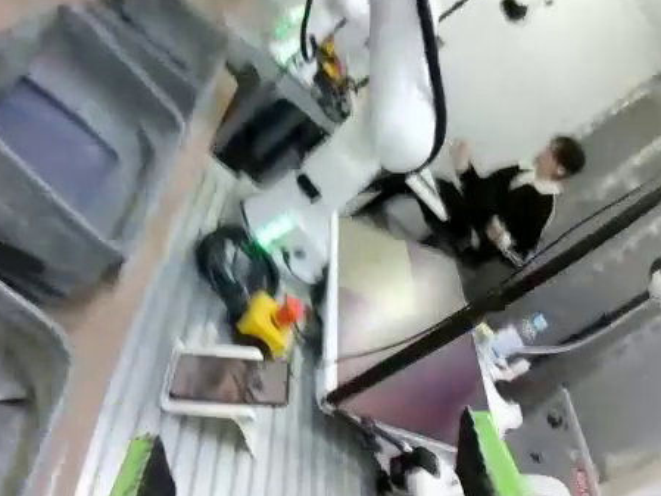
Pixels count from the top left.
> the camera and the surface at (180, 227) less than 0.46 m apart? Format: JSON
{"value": false}
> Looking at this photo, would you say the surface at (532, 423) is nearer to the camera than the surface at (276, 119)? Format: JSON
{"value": true}
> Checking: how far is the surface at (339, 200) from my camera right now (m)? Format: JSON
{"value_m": 0.97}
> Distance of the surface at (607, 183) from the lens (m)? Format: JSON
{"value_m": 3.39}
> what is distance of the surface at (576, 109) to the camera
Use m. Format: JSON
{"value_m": 3.74}
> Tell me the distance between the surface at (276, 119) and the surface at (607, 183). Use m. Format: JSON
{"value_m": 2.47}
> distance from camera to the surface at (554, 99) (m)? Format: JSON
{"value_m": 3.67}
